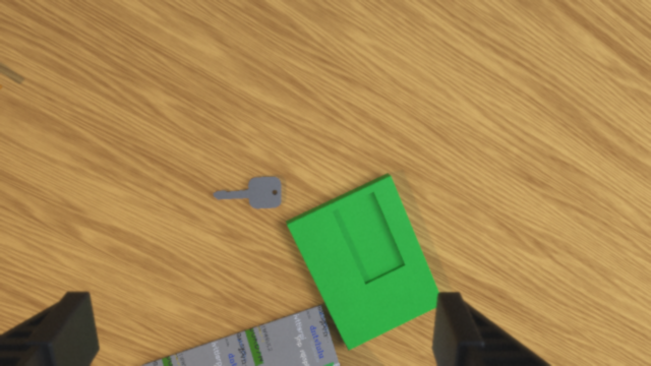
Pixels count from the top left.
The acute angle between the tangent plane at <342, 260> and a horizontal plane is 0 degrees.
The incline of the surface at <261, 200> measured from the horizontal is 0 degrees.
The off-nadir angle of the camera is 16 degrees.
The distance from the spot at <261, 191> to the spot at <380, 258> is 0.108 metres.
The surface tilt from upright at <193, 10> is 90 degrees.
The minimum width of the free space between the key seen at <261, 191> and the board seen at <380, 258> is 0.014 metres.
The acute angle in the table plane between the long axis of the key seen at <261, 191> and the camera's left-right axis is 0 degrees.
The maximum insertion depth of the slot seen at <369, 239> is 0.004 metres.
